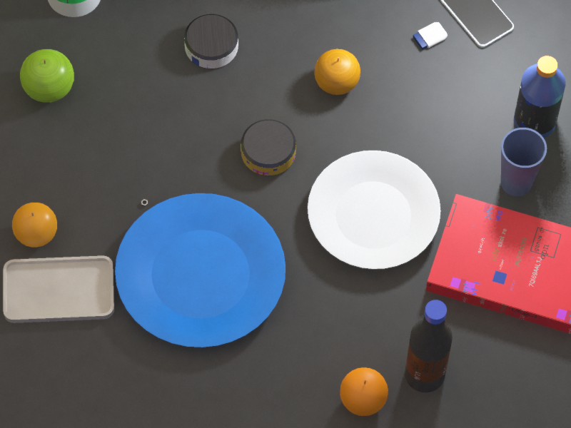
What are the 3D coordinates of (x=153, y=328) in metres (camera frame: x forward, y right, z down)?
(3.406, -0.197, 0.170)

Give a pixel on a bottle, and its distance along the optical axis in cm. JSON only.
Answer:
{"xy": [540, 97], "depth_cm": 346.9}

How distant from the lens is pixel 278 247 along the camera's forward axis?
346.7 cm

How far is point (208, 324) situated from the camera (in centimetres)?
342.1

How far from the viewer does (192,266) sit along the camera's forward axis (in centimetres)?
346.9

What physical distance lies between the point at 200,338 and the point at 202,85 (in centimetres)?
44.2

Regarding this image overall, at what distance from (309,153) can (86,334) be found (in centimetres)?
45.6

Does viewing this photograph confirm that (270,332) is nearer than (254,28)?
Yes

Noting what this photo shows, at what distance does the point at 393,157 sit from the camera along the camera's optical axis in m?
3.536

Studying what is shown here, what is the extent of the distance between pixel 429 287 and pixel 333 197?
8.28 inches

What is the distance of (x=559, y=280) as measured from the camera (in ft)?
11.271

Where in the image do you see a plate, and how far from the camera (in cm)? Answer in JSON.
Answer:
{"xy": [374, 209], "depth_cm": 351.6}

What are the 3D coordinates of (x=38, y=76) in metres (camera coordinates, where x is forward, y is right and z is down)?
(3.536, -0.380, -0.212)

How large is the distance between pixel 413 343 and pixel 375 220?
30.0cm

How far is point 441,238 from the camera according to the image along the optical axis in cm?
346.4

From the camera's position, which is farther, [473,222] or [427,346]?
[473,222]

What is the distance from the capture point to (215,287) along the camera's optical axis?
11.330ft

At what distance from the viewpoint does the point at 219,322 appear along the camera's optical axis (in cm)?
342.4
